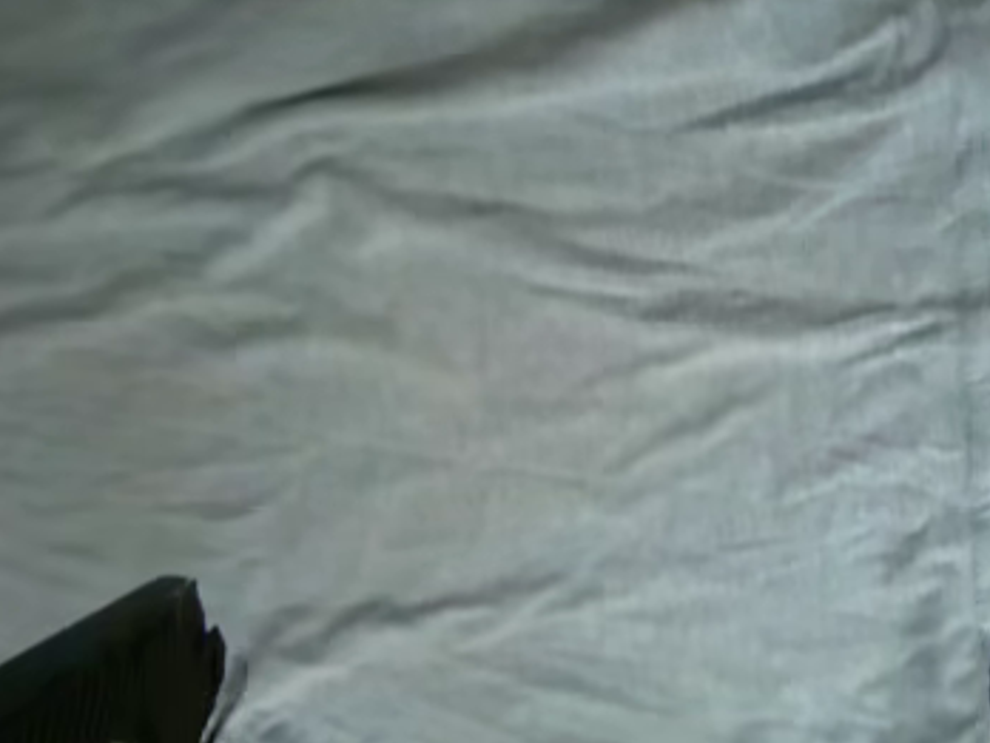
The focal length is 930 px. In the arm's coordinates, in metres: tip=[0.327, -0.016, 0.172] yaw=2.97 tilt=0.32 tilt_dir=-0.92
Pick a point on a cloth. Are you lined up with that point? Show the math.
Cloth: at (374, 240)
Spot straight below the gripper: (757, 283)
Offset right in the image ~ -0.123 m
Offset up in the image ~ 0.007 m
Image right, in the arm's axes = (cos(yaw), sin(yaw)) = (cos(2.97), sin(2.97)) = (-0.985, 0.171)
Image up, in the arm's axes = (-sin(yaw), cos(yaw)) = (-0.171, -0.985)
Move = offset right * image right + offset up * image up = -0.123 * (-0.985, 0.171) + 0.007 * (-0.171, -0.985) = (0.120, -0.028) m
New position = tip + move = (0.327, -0.016) + (0.120, -0.028) = (0.447, -0.044) m
Distance to move = sqrt(0.120**2 + (-0.028)**2) = 0.123 m
Lined up (within 0.02 m)? 0.123 >= 0.02, so no
